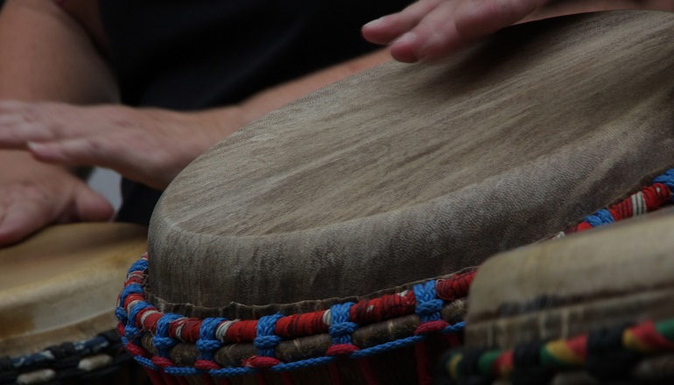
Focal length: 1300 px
Does a 4cm opening suffice to grasp the blue rope knot at (267, 335) across its width? Answer: Yes.
What depth does the camera see the blue rope knot at (267, 335) at? Answer: ~118.3cm.
